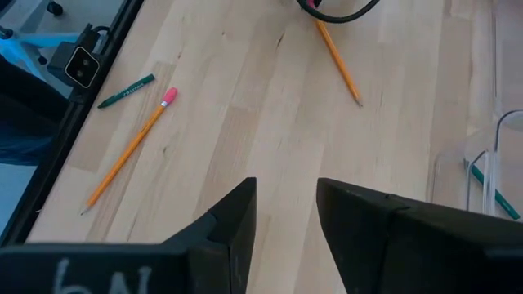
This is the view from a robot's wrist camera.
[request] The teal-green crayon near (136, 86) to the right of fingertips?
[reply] no
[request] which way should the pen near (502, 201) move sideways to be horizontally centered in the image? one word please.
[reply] left
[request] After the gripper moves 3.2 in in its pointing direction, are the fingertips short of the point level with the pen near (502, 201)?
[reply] yes
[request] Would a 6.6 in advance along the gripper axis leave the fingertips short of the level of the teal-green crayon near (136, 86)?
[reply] yes
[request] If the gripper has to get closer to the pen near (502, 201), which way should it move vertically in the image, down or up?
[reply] down
